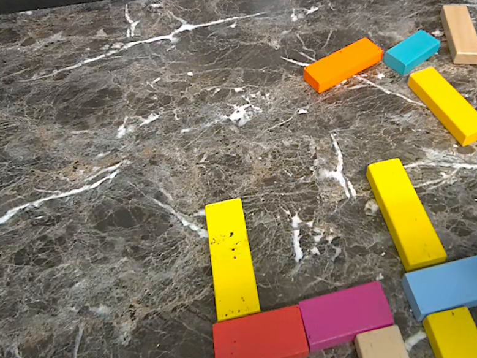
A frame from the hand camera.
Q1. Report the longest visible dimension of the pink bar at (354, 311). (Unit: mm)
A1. 59

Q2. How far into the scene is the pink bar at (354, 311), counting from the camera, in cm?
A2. 28.0

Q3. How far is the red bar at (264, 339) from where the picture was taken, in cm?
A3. 26.9

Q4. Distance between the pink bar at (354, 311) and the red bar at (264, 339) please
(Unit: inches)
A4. 2.5

